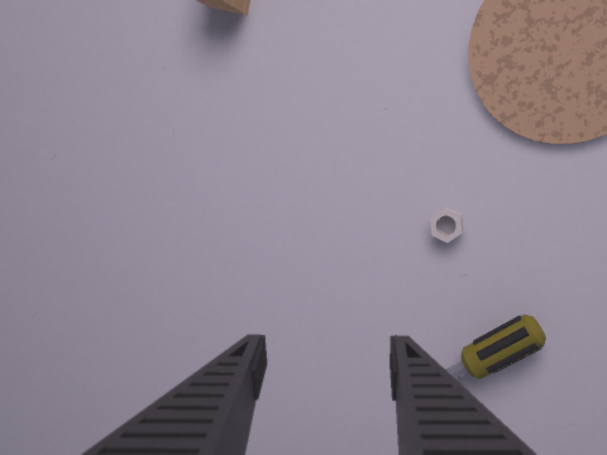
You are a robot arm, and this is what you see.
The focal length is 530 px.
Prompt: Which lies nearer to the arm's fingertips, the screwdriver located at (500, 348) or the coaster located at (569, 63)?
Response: the screwdriver

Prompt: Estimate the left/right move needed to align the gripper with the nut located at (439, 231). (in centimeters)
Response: 5.2 centimeters to the right

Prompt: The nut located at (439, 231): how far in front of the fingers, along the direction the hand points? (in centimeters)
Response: 12.5 centimeters

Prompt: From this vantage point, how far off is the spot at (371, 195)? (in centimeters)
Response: 29.8 centimeters

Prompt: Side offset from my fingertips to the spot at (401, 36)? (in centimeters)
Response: 3.1 centimeters to the right

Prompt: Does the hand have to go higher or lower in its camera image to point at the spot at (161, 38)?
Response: up

